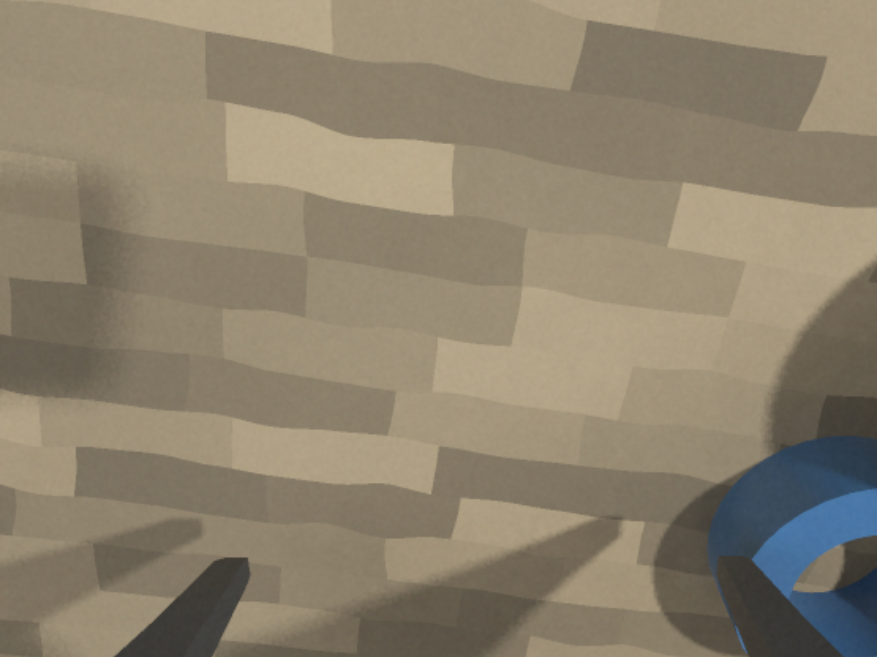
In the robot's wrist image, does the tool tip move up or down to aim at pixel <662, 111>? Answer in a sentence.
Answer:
The answer is up.
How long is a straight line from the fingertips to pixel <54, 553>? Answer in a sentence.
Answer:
The fingertips are 10.5 cm from pixel <54, 553>.
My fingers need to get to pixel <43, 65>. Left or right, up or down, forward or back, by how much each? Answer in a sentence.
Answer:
Move the gripper 7.7 cm to the left, 8.7 cm up and 2.3 cm forward.
